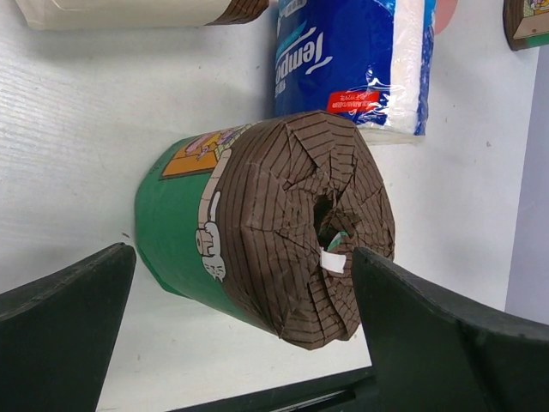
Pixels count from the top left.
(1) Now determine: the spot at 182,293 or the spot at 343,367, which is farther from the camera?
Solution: The spot at 343,367.
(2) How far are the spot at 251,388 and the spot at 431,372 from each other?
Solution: Approx. 10.2in.
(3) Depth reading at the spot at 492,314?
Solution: Approx. 3.3in.
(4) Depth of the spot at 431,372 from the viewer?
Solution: Approx. 3.3in.
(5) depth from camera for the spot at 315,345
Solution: Approx. 6.8in.
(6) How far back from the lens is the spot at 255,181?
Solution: Approx. 6.0in.
